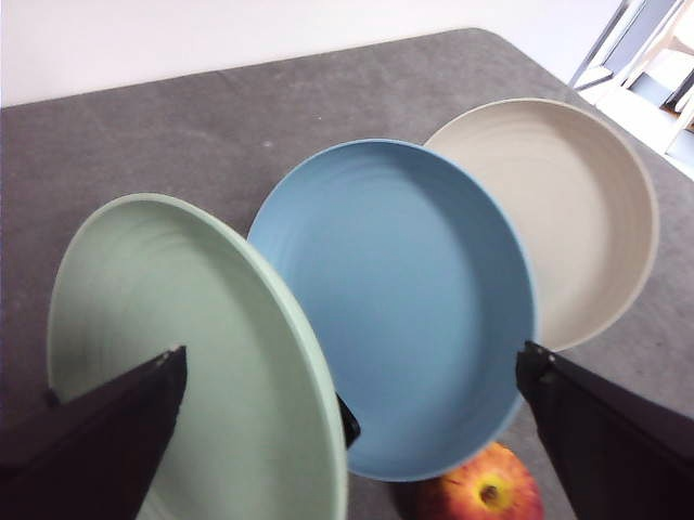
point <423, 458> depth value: 28.6 cm
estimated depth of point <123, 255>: 25.3 cm
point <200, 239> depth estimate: 22.2 cm
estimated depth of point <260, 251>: 35.3 cm
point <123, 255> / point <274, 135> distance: 32.3 cm
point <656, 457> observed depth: 8.3 cm
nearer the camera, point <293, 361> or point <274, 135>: Point <293, 361>
